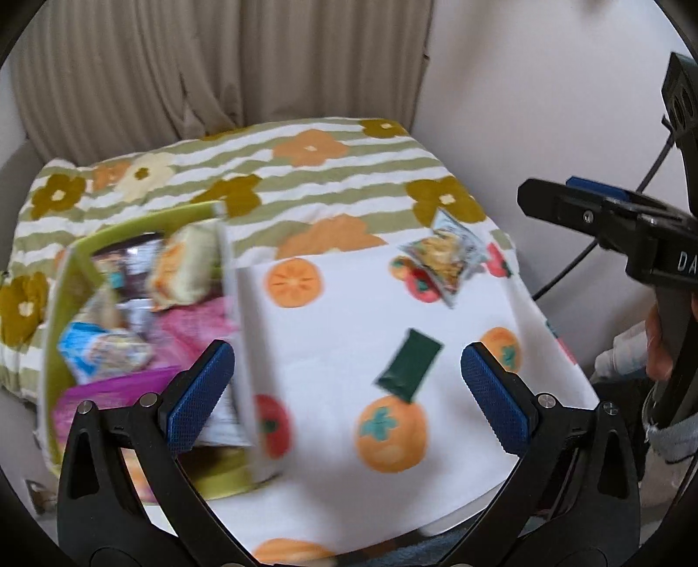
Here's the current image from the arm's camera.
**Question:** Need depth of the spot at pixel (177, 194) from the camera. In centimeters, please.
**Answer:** roughly 74.6 centimeters

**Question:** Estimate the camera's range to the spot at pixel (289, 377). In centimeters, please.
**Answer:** roughly 29.1 centimeters

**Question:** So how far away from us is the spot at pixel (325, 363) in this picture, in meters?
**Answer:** roughly 0.307 meters

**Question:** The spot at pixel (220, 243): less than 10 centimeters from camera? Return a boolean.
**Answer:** false

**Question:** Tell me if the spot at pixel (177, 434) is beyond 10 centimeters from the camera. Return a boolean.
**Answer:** false

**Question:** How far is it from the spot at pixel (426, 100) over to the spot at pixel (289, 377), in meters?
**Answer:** roughly 1.349 meters

